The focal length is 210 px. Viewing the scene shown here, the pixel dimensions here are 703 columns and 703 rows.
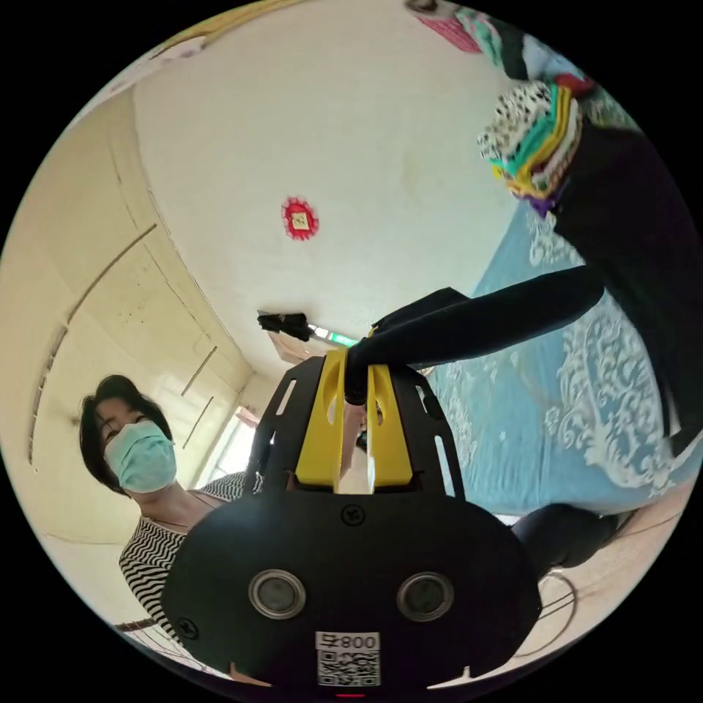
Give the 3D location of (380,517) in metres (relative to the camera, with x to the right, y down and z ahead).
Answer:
(0.007, 0.042, 0.044)

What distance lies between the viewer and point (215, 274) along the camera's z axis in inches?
81.59

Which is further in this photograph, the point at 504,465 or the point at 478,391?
the point at 478,391

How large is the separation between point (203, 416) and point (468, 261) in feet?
16.039

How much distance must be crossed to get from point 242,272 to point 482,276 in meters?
2.161

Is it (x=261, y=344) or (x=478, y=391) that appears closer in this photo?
(x=478, y=391)

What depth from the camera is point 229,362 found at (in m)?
3.906

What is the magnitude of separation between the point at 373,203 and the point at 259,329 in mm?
2441

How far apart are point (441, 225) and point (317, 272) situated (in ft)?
3.302

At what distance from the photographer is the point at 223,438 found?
405.2 cm

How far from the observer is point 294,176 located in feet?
3.053

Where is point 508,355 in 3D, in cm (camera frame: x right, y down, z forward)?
(55.9, -0.9, 62.9)

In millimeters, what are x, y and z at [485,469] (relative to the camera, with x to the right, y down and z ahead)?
(411, 353, 518)

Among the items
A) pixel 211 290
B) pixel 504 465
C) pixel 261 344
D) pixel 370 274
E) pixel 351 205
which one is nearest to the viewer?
pixel 504 465

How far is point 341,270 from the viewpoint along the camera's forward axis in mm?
1471

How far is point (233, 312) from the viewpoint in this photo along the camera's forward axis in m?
2.734

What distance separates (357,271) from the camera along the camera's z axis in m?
1.429

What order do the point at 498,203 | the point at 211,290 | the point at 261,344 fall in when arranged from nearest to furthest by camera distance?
the point at 498,203 → the point at 211,290 → the point at 261,344

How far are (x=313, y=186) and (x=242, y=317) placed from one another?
2.295 meters

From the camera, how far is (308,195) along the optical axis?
3.383 ft

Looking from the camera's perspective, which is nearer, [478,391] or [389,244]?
[478,391]

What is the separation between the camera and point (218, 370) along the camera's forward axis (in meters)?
3.648

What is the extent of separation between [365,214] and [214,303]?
9.219ft
